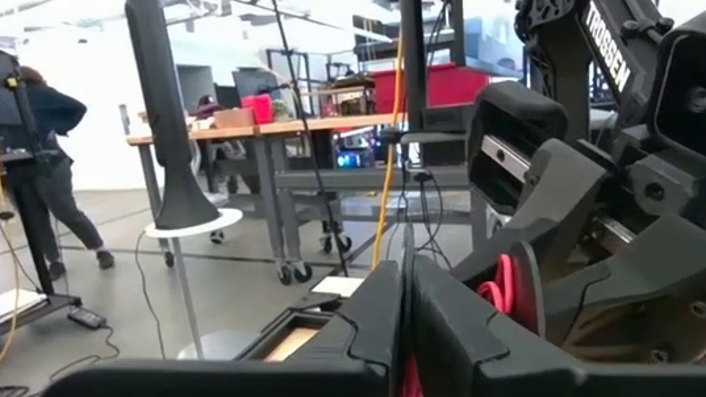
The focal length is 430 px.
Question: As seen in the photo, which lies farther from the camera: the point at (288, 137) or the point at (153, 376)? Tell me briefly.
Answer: Farther: the point at (288, 137)

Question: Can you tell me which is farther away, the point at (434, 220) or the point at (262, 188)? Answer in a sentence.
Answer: The point at (262, 188) sits farther back.

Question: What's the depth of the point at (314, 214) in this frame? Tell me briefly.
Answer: Depth: 270cm.

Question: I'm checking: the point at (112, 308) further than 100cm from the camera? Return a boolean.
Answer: True

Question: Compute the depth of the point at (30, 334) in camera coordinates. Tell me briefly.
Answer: Roughly 234cm from the viewpoint.

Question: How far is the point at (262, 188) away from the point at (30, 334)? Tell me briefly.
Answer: 147cm or so.

